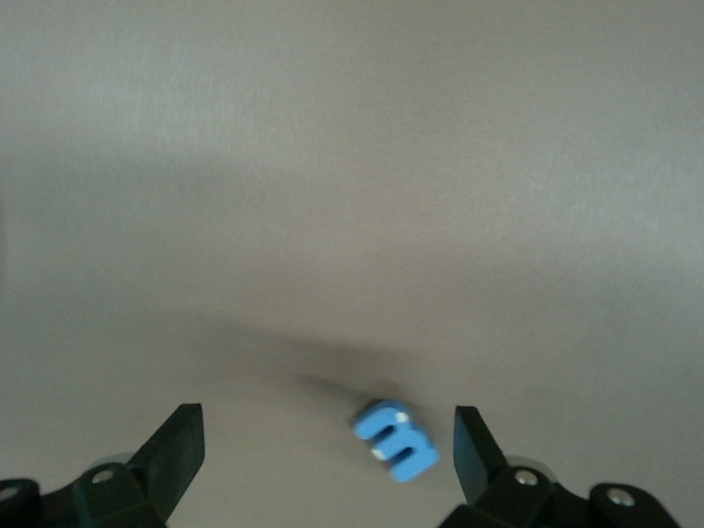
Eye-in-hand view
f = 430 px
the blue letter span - 4 cm.
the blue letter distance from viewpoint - 19 cm.
